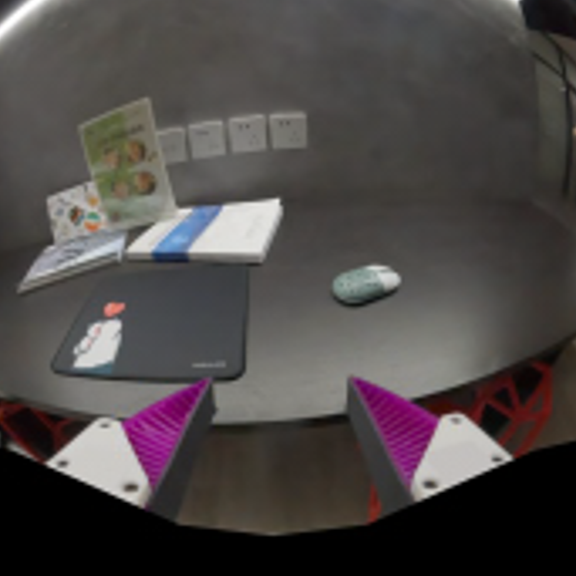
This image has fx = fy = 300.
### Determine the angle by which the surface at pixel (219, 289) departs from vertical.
89 deg

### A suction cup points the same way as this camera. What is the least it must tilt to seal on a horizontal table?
54 deg

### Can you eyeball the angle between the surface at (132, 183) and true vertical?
1 deg

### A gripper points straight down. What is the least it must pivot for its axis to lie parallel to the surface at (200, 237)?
89 deg

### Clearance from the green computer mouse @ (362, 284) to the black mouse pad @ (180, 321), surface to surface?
13 cm

